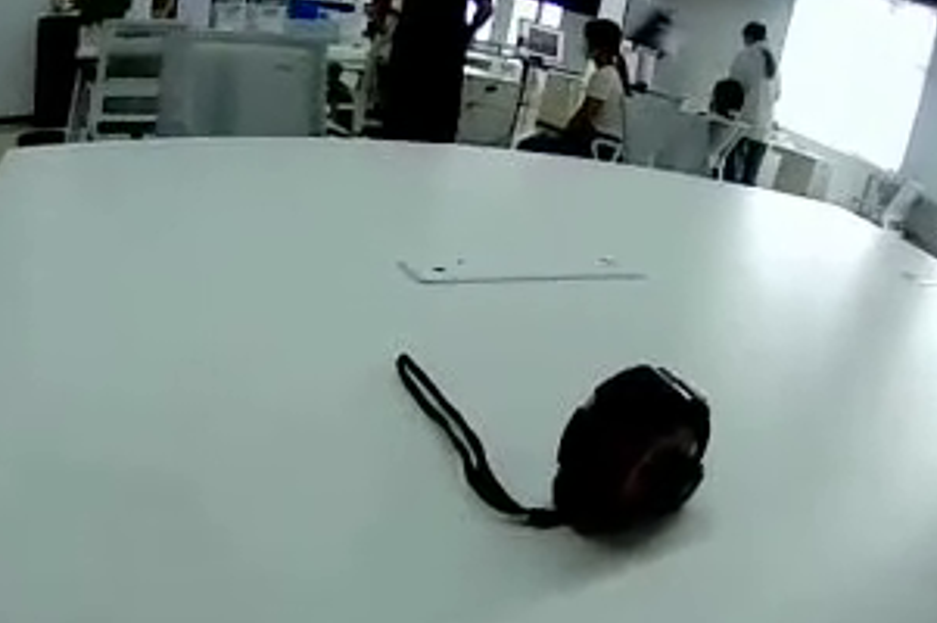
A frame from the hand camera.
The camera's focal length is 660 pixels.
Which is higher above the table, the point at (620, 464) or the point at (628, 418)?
the point at (628, 418)
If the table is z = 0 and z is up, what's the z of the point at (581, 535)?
0.0 cm
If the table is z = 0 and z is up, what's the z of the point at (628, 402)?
7.6 cm
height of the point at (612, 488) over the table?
3.7 cm
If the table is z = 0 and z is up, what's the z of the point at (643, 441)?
6.5 cm
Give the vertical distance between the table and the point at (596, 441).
5.6 cm
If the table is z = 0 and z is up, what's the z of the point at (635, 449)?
6.1 cm
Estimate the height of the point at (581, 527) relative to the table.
0.0 cm
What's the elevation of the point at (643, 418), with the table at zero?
7.4 cm
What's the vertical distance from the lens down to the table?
23.6 cm
